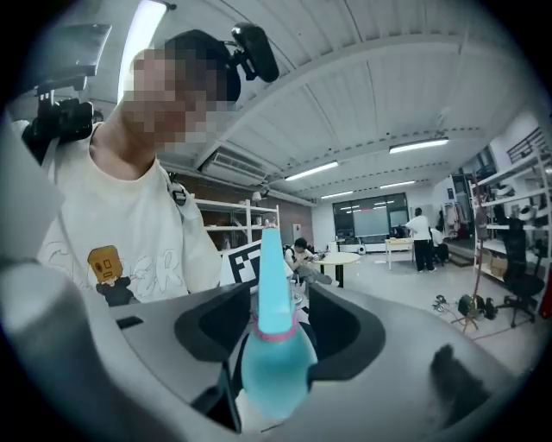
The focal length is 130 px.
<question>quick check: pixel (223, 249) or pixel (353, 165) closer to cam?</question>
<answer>pixel (223, 249)</answer>
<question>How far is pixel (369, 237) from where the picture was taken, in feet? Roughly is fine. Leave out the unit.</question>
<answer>17</answer>
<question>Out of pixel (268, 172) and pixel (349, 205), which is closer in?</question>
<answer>pixel (268, 172)</answer>
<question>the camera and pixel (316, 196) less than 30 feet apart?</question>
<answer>Yep</answer>
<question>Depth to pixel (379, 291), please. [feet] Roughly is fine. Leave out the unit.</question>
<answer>7</answer>
